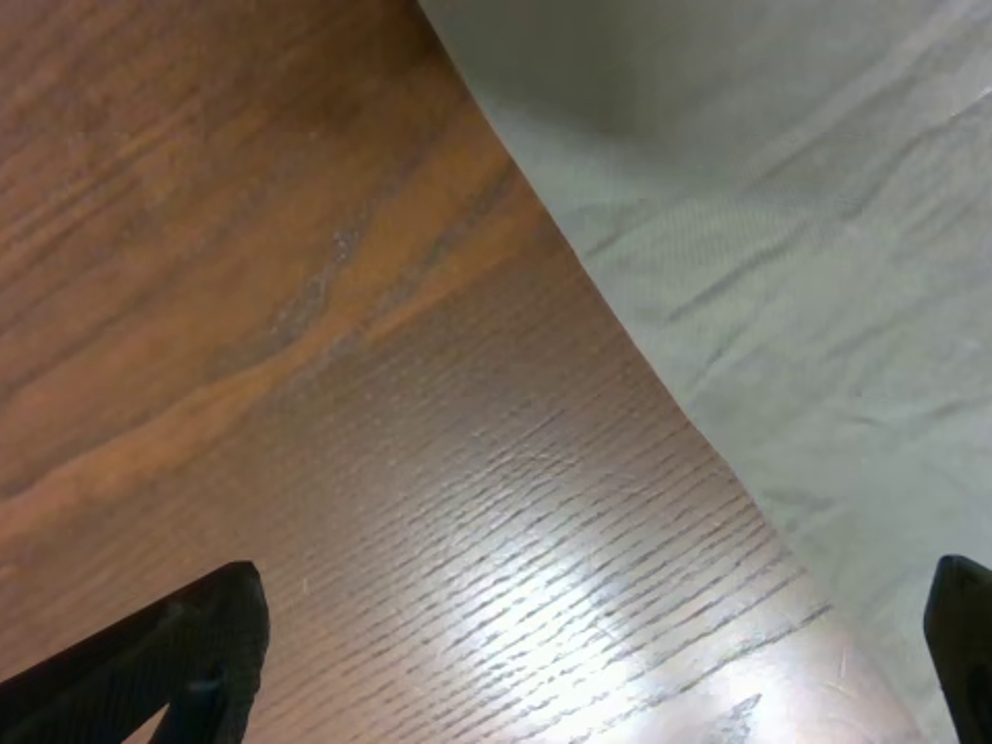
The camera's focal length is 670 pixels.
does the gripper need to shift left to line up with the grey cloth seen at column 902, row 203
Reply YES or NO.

NO

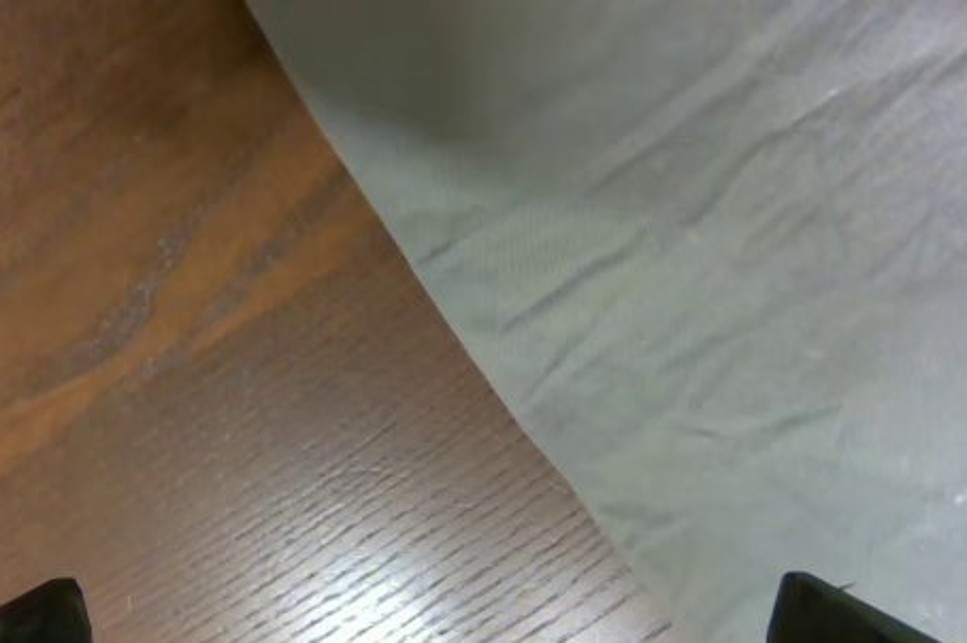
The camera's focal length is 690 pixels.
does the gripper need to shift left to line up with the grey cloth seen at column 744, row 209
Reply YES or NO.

NO

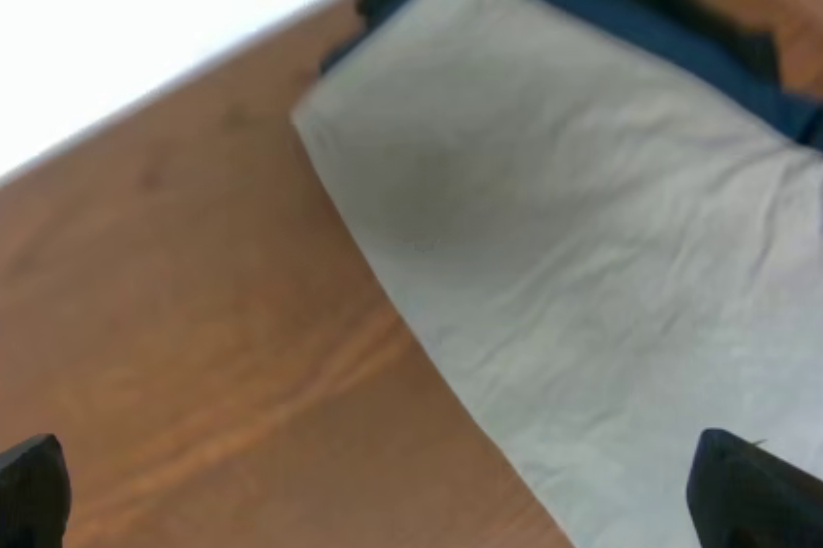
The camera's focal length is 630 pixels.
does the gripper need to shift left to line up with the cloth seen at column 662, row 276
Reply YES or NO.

NO

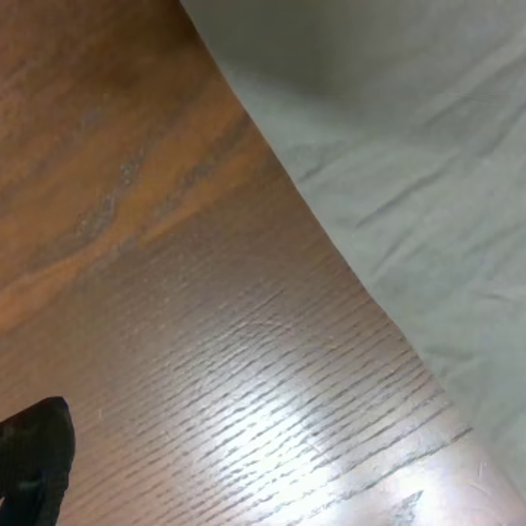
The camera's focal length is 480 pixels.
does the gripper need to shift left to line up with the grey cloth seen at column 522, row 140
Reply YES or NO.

NO

